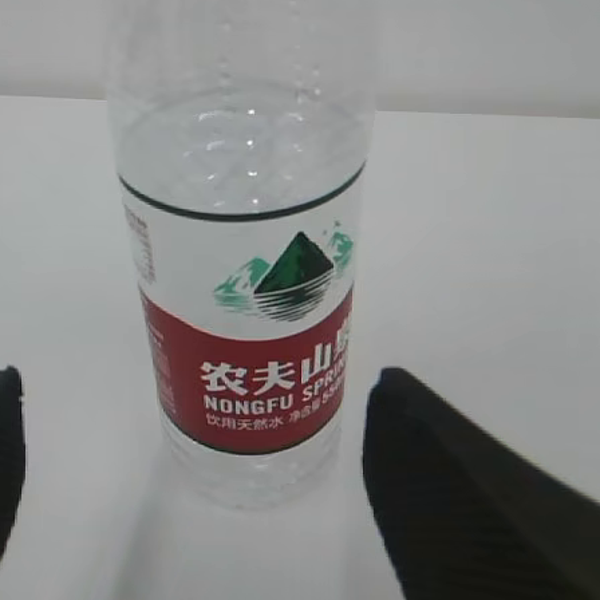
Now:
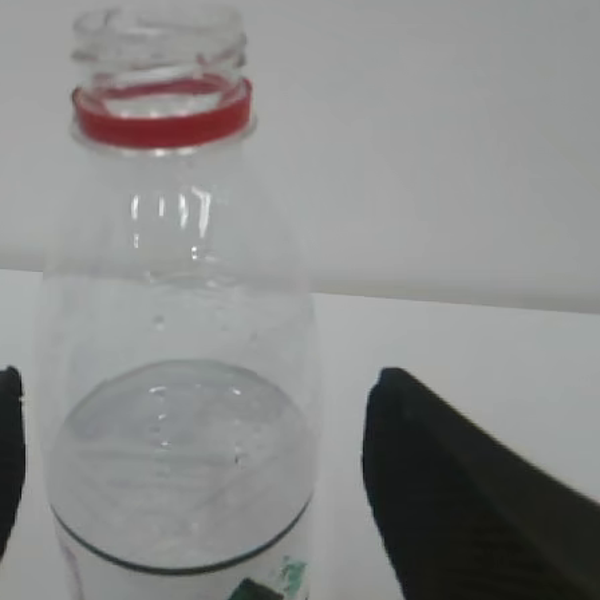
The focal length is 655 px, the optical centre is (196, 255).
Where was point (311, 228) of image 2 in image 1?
[364, 35]
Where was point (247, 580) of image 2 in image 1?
[301, 234]
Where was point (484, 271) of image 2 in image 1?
[544, 78]
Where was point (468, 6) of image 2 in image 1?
out of view
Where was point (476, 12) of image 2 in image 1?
out of view
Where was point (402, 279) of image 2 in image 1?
[456, 90]
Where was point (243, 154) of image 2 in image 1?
out of view
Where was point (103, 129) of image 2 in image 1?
out of view
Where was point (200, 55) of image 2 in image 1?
out of view
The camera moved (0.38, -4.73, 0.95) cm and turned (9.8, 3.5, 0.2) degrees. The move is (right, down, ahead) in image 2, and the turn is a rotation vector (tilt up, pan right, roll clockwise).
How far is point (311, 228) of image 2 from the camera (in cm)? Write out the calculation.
Match in image 1: (364, 35)
Lens distortion: small
Corrected for the turn = (364, 35) rotated by (-9.8, -3.5, -0.2) degrees = (315, 156)
Disparity in y = 156 - 228 = -72 px
Pixels from centre = 156 - 255 = -99 px
Depth = (focal length * move down - pixels from centre * move ahead) / disparity = (655 * (-4.73) - (-99) * 0.95) / (-72) = (-3098.15 - (-94.05)) / (-72) = -3004.1 / (-72) = 41.7 cm
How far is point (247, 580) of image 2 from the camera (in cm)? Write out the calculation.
Match in image 1: (301, 234)
Lens distortion: small
Corrected for the turn = (301, 234) rotated by (-9.8, -3.5, -0.2) degrees = (261, 346)
Disparity in y = 346 - 580 = -234 px
Pixels from centre = 346 - 255 = 91 px
Depth = (focal length * move down - pixels from centre * move ahead) / disparity = (655 * (-4.73) - 91 * 0.95) / (-234) = (-3098.15 - 86.45) / (-234) = -3184.6 / (-234) = 13.6 cm
